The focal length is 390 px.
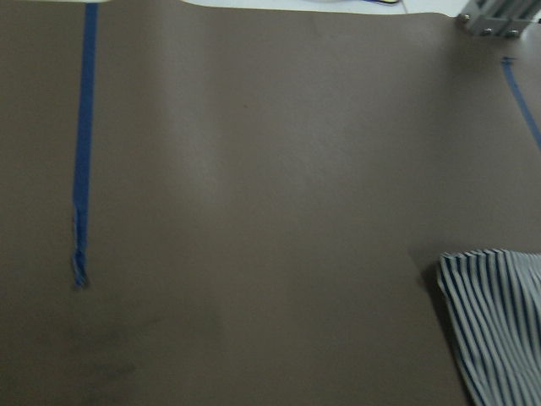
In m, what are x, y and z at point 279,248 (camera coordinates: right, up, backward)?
(0.006, -0.030, -0.275)

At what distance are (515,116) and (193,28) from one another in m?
0.310

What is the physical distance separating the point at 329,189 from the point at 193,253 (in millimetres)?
113

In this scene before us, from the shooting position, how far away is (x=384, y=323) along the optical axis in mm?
265

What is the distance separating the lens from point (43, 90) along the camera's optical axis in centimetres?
29.5

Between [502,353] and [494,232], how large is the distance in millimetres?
94

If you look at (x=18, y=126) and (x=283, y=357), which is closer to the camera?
(x=283, y=357)

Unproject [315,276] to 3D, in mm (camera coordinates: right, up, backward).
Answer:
(31, -49, -271)

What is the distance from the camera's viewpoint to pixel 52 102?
0.292 metres

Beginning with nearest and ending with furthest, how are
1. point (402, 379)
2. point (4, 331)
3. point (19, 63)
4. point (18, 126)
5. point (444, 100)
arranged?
1. point (4, 331)
2. point (402, 379)
3. point (18, 126)
4. point (19, 63)
5. point (444, 100)

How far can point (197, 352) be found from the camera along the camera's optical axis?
0.237 m

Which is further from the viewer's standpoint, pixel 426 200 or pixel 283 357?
pixel 426 200

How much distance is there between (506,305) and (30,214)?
0.336m

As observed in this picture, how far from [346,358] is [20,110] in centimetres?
28.6

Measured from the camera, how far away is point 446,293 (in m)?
0.283

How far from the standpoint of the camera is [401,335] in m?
0.264

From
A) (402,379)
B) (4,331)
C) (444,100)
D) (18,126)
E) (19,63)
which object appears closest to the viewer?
(4,331)

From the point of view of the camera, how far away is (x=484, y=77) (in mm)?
388

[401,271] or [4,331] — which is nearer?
[4,331]

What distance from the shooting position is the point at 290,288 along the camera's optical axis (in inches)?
10.39

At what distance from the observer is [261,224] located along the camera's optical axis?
11.03 inches

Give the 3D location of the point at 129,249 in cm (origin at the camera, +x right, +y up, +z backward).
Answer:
(-9.2, -2.9, -25.6)

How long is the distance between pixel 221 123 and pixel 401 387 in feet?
0.742
